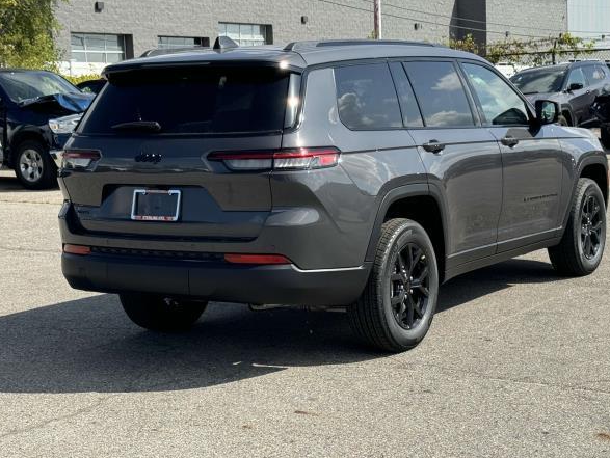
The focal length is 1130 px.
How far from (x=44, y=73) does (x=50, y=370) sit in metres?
13.5

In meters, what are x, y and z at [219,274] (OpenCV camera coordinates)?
(-0.44, 0.24, 5.88)

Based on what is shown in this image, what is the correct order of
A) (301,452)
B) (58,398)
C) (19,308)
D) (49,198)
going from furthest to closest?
(49,198), (19,308), (58,398), (301,452)

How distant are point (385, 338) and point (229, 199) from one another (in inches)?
48.0

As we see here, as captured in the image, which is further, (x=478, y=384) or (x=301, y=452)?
(x=478, y=384)

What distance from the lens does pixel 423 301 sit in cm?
671

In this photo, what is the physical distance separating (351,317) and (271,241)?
0.80 meters

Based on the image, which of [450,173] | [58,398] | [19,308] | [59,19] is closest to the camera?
[58,398]

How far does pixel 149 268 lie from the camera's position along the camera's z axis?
607 centimetres

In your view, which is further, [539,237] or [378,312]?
[539,237]

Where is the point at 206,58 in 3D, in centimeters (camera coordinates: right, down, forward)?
(-54, -93, 618)

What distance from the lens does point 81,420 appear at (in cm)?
534

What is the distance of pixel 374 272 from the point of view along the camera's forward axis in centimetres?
620

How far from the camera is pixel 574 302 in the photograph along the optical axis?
7785mm

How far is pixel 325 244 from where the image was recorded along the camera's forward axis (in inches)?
233

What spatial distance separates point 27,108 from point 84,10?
3035 cm

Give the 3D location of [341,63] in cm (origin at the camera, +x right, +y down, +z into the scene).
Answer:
(21, -94, 640)

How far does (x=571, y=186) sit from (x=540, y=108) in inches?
29.8

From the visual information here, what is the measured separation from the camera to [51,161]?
17.1m

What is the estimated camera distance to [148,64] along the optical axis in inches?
247

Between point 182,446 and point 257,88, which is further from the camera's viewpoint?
point 257,88

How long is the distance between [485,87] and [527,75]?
1554cm

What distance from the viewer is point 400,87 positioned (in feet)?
22.4
